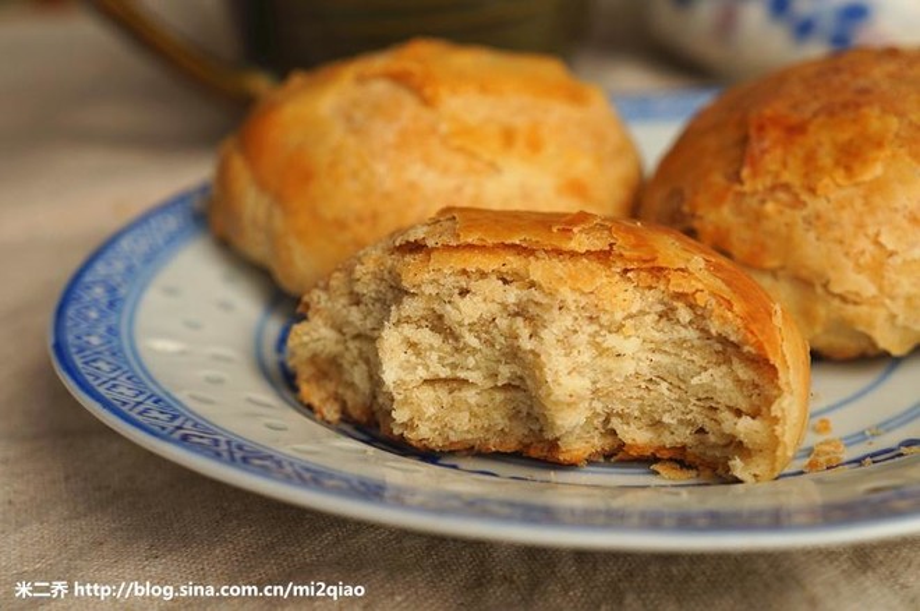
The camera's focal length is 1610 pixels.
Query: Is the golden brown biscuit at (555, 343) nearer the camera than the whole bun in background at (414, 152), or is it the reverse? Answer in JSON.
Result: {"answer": "golden brown biscuit"}
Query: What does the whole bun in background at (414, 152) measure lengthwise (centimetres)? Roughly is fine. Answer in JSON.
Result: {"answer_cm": 6}
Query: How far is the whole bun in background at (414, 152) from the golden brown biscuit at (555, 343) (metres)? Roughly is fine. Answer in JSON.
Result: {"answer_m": 0.06}
